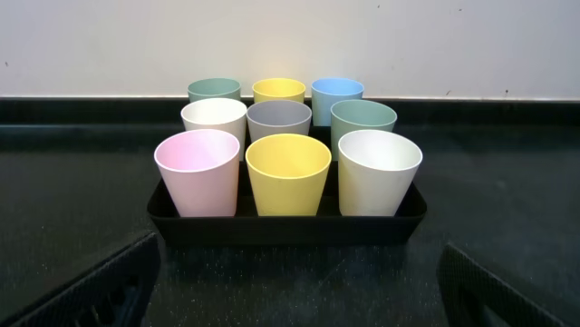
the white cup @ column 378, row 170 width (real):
0.066 m
